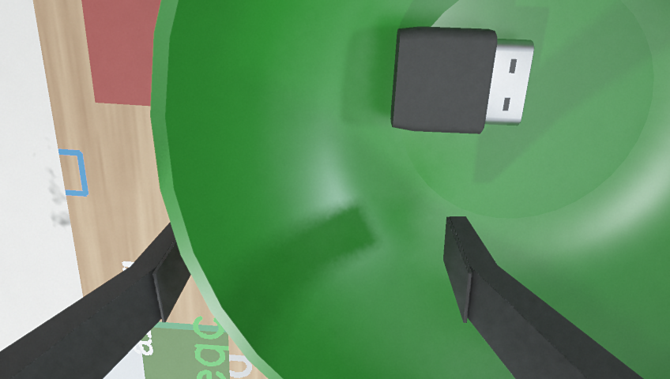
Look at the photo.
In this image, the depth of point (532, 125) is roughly 0.148 m.
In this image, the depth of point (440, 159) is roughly 0.153 m.
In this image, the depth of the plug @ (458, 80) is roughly 0.131 m.
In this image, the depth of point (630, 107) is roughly 0.145 m.
